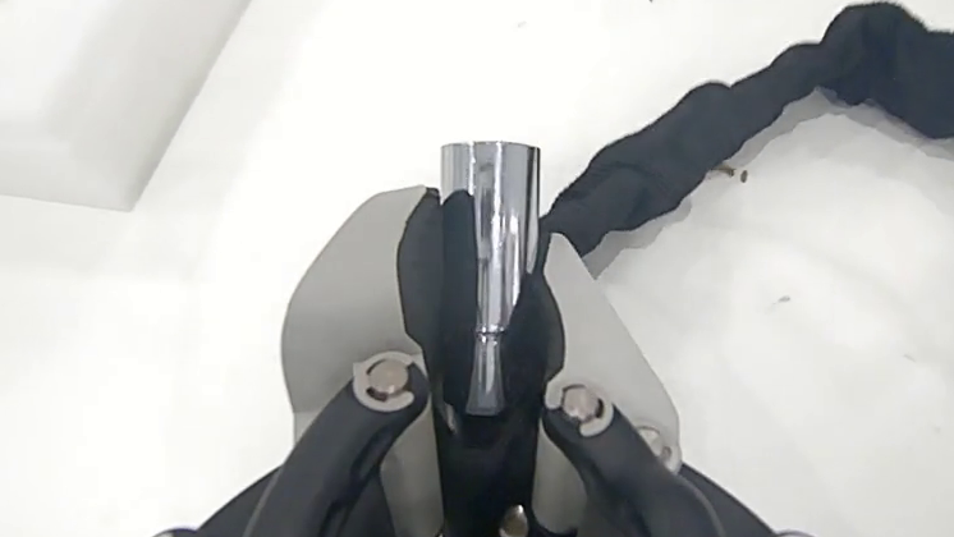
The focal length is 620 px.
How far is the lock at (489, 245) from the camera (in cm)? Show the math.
Physical size ≈ 5.0 cm
Edge pixels: (489, 141), (489, 413)
Size in pixels = 413 − 141 = 272 px
Depth = focal length × physical size ÷ size in pixels = 620 × 5.0 ÷ 272 = 11.4 cm
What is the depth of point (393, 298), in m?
0.10
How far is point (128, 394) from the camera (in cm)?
16.8
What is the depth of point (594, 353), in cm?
10.1
